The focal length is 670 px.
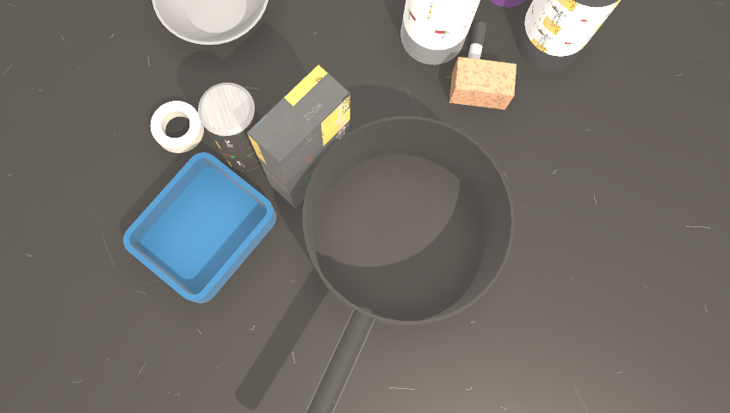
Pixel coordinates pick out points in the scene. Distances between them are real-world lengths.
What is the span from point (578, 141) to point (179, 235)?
0.462m

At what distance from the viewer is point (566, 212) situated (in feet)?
2.476

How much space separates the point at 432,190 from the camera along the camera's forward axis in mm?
751

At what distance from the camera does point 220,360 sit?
2.331 feet

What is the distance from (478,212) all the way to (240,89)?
294mm

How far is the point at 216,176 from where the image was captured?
0.749 m

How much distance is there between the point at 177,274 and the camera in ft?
2.379

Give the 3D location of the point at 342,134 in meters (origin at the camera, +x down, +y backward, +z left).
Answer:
(-0.071, -0.666, 0.023)

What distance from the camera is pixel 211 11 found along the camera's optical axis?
0.789 m

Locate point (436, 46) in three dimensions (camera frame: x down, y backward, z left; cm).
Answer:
(-17.6, -74.1, -7.8)

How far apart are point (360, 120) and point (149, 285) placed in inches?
11.64

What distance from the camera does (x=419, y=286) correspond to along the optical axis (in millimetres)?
729

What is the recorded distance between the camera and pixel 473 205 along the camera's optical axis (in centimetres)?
74.9

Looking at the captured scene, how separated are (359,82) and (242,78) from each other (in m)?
0.136

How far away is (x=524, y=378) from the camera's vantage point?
2.348 feet

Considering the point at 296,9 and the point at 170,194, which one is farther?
the point at 296,9

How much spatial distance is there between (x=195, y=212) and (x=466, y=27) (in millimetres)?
355

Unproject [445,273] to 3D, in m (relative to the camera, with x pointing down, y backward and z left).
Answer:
(0.073, -0.733, -0.088)

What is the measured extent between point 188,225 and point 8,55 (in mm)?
295

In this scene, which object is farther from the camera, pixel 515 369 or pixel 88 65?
pixel 88 65
